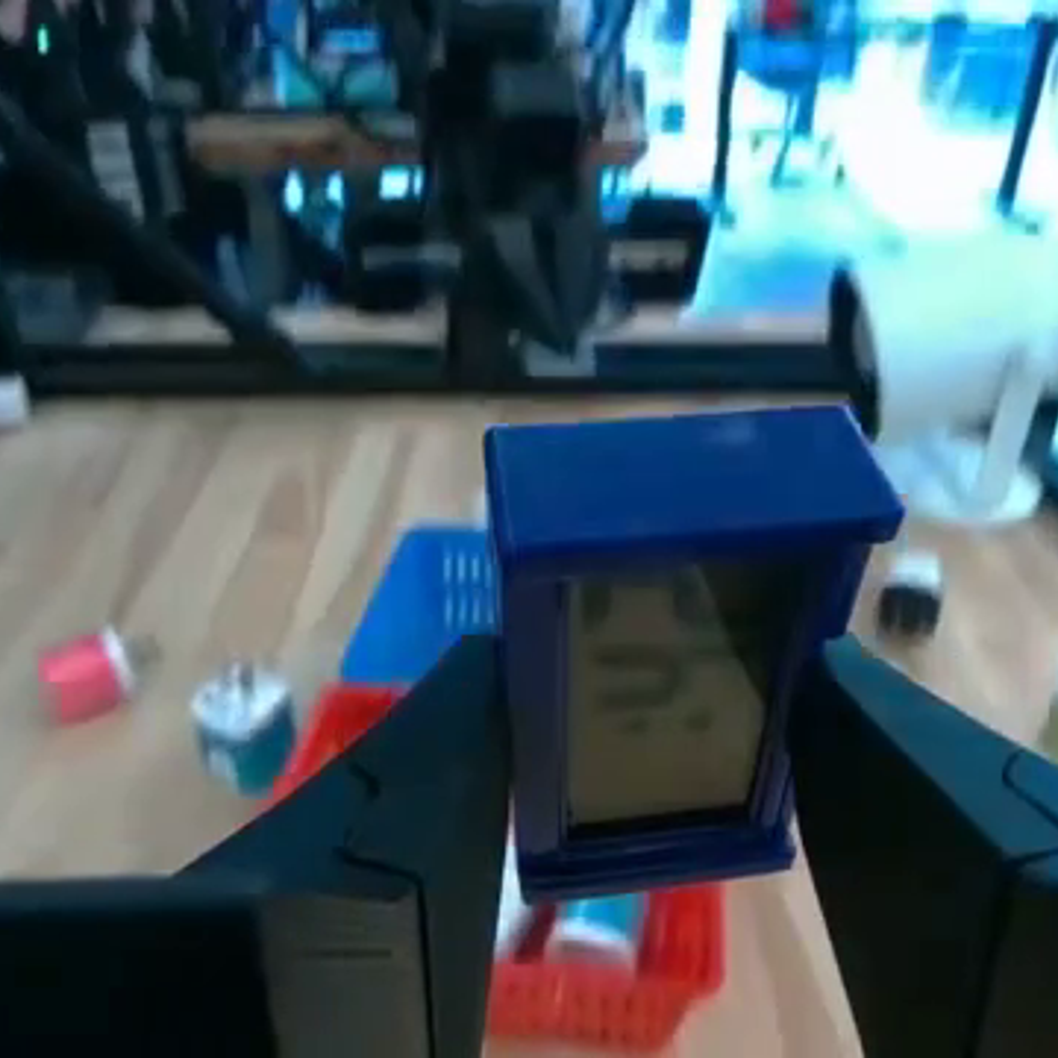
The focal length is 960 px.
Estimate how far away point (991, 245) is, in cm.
53.6
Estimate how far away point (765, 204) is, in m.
3.553
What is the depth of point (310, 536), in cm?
56.6
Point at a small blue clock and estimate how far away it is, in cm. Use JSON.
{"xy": [692, 527], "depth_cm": 8.6}
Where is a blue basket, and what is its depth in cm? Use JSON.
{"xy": [439, 589], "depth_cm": 47.5}
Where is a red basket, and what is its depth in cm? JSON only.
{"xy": [589, 1003], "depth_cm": 28.5}
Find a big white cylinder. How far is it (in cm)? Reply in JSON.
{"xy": [974, 304], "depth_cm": 52.2}
